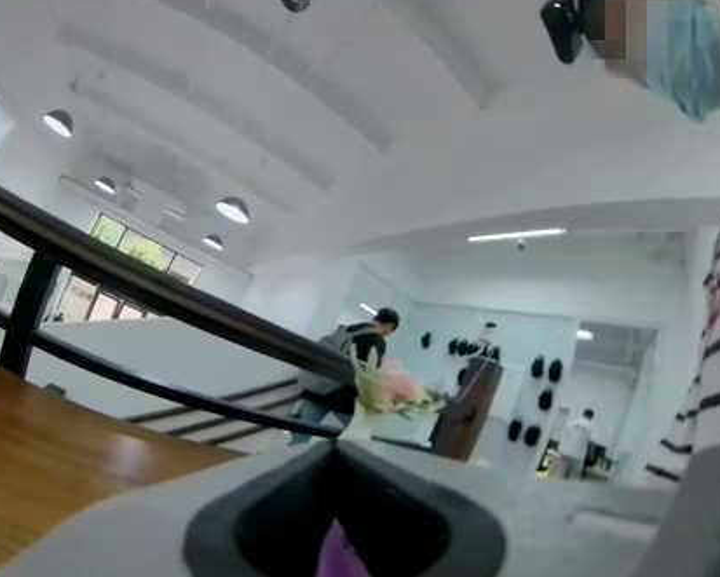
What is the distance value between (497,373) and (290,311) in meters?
3.350

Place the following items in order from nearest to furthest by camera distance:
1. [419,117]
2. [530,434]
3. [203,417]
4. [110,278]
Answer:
[110,278]
[203,417]
[530,434]
[419,117]

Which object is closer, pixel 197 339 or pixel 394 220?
pixel 197 339

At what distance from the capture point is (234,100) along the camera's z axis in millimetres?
3276

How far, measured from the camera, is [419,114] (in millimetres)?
2977

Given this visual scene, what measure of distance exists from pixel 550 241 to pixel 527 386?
1911 mm

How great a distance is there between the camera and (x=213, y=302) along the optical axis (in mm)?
506

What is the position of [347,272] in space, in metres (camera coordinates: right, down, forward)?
(-0.178, -0.238, 3.959)

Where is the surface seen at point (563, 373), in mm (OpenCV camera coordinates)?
(2405, 929, 2643)

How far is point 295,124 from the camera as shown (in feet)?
11.737

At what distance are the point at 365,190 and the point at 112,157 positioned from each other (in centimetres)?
579.4

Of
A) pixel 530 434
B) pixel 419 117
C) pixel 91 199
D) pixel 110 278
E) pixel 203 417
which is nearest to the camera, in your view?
pixel 110 278

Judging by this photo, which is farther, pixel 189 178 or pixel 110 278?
pixel 189 178

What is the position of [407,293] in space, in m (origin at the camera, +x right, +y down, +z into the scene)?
(0.845, 0.088, 4.744)

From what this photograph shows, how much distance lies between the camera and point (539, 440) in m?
2.460

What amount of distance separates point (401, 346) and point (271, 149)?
13.384 feet

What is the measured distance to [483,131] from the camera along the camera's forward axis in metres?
2.215

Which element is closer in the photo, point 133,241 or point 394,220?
point 394,220

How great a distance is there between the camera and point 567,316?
2.898m

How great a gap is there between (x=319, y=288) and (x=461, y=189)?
234.3 centimetres

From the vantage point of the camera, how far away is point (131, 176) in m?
4.437

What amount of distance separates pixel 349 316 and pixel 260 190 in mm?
3202

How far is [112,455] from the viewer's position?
25.5cm
